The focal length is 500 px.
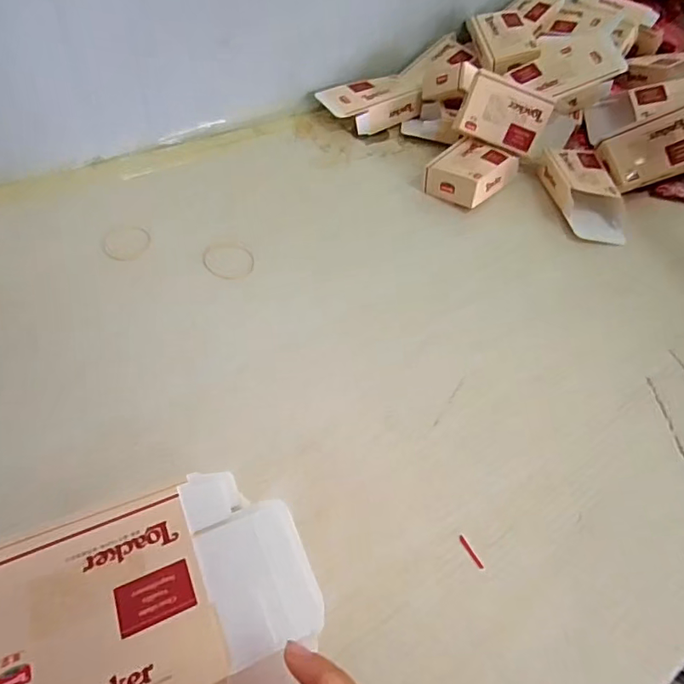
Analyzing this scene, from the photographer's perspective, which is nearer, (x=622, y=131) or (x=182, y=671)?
(x=182, y=671)

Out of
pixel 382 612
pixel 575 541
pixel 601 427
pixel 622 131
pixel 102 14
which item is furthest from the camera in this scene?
pixel 622 131

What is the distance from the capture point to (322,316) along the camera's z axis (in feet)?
1.51

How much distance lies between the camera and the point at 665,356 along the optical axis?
1.545 feet

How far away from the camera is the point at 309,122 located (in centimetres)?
68.3

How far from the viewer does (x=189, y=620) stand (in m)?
0.24

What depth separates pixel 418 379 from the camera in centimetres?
42.6

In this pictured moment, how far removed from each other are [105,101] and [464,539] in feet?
1.88

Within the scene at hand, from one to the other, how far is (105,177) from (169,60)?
15.3 centimetres

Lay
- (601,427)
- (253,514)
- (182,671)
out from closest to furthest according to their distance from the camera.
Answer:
(182,671)
(253,514)
(601,427)

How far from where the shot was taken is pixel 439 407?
0.41 metres

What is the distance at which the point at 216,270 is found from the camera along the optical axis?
1.605 ft

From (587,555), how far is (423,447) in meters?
0.13

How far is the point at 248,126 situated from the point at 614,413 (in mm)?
552

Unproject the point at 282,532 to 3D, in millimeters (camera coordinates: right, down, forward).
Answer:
(-33, 106, 276)

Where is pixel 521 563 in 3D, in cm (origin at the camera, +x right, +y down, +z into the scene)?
(12.2, 15.2, 33.9)

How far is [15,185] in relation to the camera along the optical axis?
53.1 cm

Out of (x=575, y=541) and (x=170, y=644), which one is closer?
(x=170, y=644)

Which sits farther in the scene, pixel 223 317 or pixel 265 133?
pixel 265 133

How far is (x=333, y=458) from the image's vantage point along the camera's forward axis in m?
0.37

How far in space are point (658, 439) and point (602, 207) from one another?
0.30m

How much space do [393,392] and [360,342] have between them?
5.8 centimetres

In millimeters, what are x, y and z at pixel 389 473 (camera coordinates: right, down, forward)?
(35, 98, 370)
